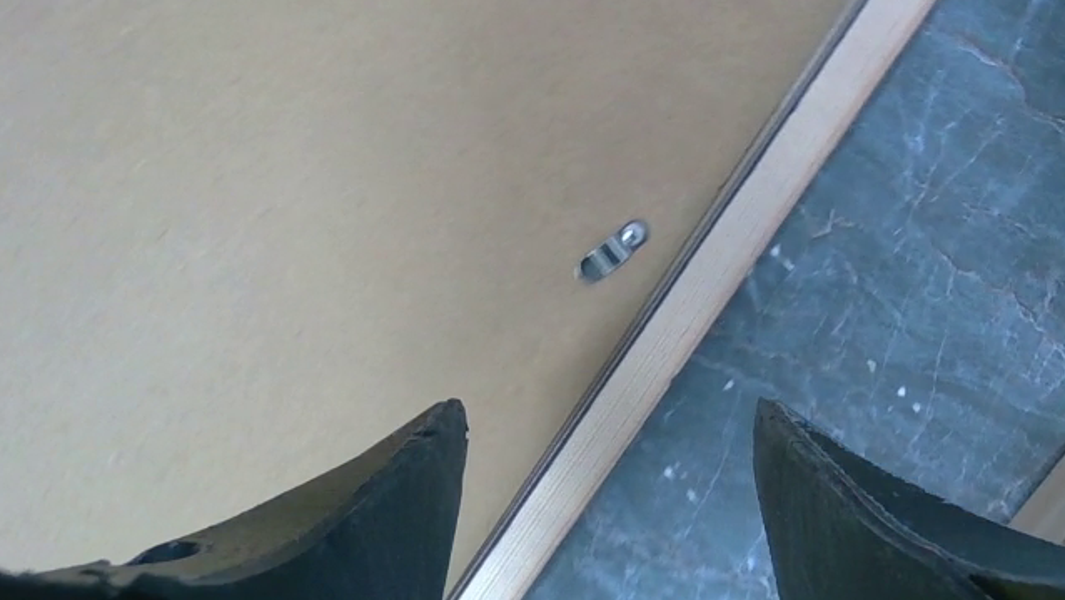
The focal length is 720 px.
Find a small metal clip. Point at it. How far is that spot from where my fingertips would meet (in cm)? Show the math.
Where the fingertips would meet: pixel (608, 415), depth ≈ 14.9 cm
Small metal clip: pixel (615, 249), depth ≈ 20.4 cm
Ahead = object depth − fingertip depth = 20.4 − 14.9 = 5.5 cm
Right of the fingertips ≈ 0.1 cm
Down from the fingertips ≈ -4.0 cm
Total distance = √(ahead² + right² + down²) = √(5.5² + 0.1² + (-4.0)²) = 6.8 cm
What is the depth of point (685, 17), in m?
0.20
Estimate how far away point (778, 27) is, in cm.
19.9
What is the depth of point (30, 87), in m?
0.18
